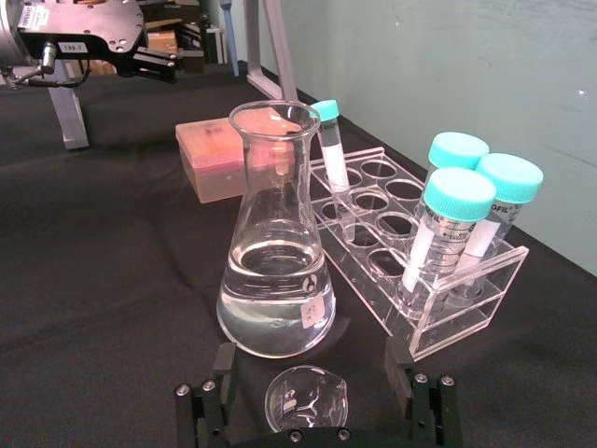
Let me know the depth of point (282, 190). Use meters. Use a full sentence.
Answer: Point (282, 190) appears at a camera distance of 0.191 meters.
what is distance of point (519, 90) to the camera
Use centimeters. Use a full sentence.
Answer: Seen from the camera, point (519, 90) lies at a depth of 59.3 centimeters.
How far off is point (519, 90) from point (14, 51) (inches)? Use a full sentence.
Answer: The real-world distance between point (14, 51) and point (519, 90) is approximately 26.3 inches.
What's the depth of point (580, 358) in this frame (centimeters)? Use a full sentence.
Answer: The range from the camera to point (580, 358) is 25.1 centimeters.
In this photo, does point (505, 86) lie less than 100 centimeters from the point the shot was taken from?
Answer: yes
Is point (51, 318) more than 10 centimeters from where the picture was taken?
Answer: yes
